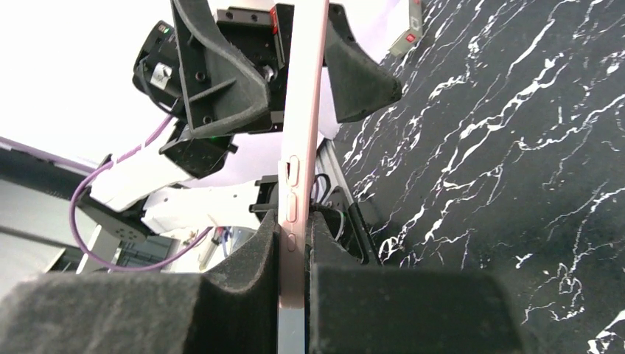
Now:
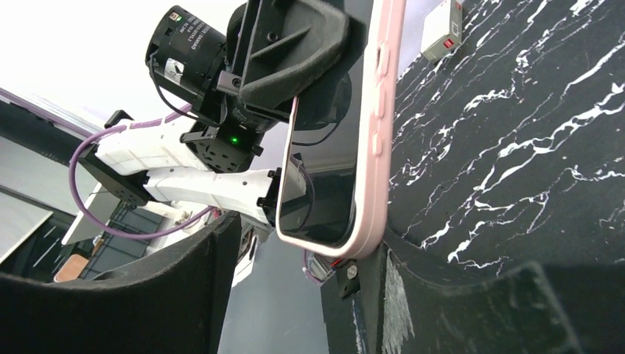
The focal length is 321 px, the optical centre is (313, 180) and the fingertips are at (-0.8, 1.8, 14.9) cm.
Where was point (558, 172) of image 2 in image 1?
[508, 146]
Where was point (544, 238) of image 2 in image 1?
[501, 207]
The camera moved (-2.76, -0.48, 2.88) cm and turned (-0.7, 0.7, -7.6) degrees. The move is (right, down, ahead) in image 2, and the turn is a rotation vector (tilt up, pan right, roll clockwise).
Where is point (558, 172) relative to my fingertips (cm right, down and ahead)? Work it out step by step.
Same point in image 1: (508, 146)
Lens distortion: small
Corrected for the turn = (508, 146) rotated by (0.7, -0.7, 7.6) degrees = (506, 168)
Shift in x = 506 - 558 = -52 px
Pixels from centre = 506 - 313 = 193 px
Depth = (focal length × move right - pixels from centre × move ahead) / shift = (321 × (-2.76) - 193 × 2.88) / (-52) = (-885.96 - 555.84) / (-52) = -1441.8 / (-52) = 27.7 cm
Right of the camera ≈ 21.5 cm
Down from the camera ≈ -0.6 cm
From the fingertips = (right, down, depth) - fingertips = (21.5, -0.6, 27.7) - (-0.8, 1.8, 14.9) = (22.3, -2.4, 12.8) cm
Would the fingertips close on that exact spot? no
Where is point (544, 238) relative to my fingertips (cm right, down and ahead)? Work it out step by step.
Same point in image 1: (501, 207)
Lens distortion: small
Corrected for the turn = (501, 207) rotated by (0.7, -0.7, 7.6) degrees = (491, 227)
Shift in x = 491 - 544 = -53 px
Pixels from centre = 491 - 313 = 178 px
Depth = (focal length × move right - pixels from centre × move ahead) / shift = (321 × (-2.76) - 178 × 2.88) / (-53) = (-885.96 - 512.64) / (-53) = -1398.6 / (-53) = 26.4 cm
Right of the camera ≈ 19.3 cm
Down from the camera ≈ 4.9 cm
From the fingertips = (right, down, depth) - fingertips = (19.3, 4.9, 26.4) - (-0.8, 1.8, 14.9) = (20.1, 3.1, 11.5) cm
Would the fingertips close on that exact spot? no
